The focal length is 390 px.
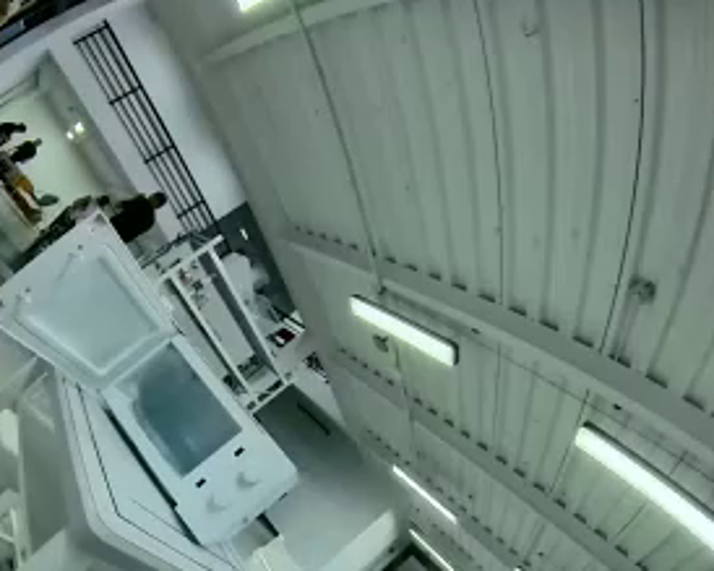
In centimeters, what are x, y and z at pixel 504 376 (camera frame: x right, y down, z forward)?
(120.3, 68.0, 312.1)

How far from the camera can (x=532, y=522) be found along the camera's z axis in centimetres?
350.9

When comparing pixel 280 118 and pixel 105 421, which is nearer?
pixel 105 421

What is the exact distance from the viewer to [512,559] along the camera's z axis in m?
3.850

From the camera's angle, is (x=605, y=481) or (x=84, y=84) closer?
(x=605, y=481)

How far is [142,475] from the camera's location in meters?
0.647

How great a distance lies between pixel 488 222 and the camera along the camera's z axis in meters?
2.538

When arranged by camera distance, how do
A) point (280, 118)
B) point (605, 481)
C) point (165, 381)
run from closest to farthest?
point (165, 381), point (605, 481), point (280, 118)

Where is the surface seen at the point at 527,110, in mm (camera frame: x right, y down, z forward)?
(819, -870, 1953)

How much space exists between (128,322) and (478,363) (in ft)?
9.979

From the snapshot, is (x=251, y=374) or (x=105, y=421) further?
(x=251, y=374)

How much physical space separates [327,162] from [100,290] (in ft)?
9.831

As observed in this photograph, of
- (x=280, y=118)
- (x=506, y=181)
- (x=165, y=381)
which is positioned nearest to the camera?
(x=165, y=381)

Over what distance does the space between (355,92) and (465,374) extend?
7.922ft

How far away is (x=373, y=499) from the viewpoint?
424.9cm

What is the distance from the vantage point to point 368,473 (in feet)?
14.661

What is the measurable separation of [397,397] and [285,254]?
2.161 m

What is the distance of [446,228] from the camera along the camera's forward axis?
2838mm

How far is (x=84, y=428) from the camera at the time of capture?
55.7 cm

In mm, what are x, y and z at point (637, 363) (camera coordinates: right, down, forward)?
(1622, 337, 2093)

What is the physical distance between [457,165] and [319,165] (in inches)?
56.21

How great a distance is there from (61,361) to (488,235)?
244.4cm

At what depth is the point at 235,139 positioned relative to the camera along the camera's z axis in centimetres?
402.5
